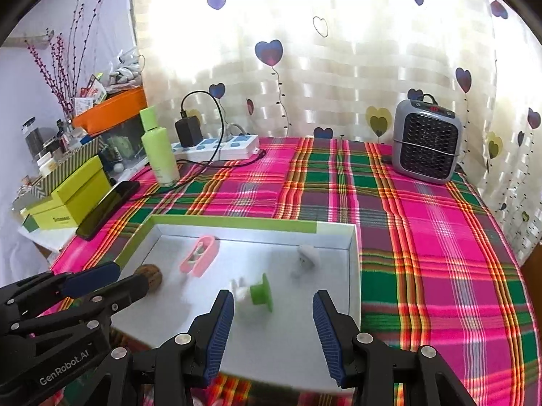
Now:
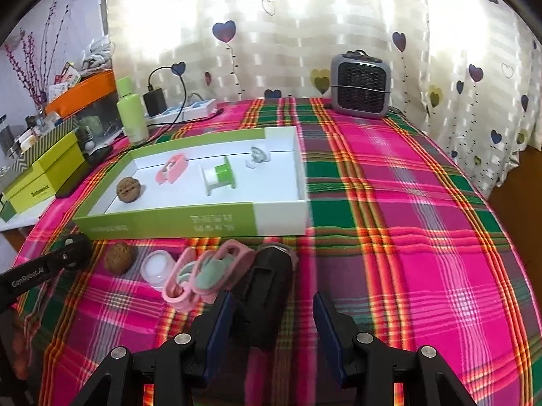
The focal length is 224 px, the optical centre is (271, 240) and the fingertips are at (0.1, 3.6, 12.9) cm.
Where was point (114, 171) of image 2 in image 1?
[135, 238]
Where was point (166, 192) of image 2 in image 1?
[192, 287]
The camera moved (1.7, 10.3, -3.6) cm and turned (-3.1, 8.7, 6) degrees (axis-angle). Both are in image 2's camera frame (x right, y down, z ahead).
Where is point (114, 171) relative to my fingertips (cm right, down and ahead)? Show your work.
Same point in image 1: (135, 238)
Lens distortion: too large to triangulate
Depth by eye: about 23.2 cm
Right of the camera: about -20.8 cm
Down from the camera: about -9.0 cm
Offset = (right, down, depth) - fingertips = (-20.8, -9.0, 23.2) - (0.1, 3.6, 12.9) = (-20.9, -12.6, 10.3) cm
Would the fingertips close on that exact spot? no
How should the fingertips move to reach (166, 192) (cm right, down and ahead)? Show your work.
Same point in image 1: (192, 287)
Lens distortion: too large to triangulate
Depth by eye: about 23.3 cm
Right of the camera: about -12.0 cm
Down from the camera: about -5.5 cm
Offset = (right, down, depth) - fingertips = (-12.0, -5.5, 23.3) - (0.1, 3.6, 12.9) = (-12.1, -9.1, 10.4) cm
Would the fingertips close on that exact spot? no
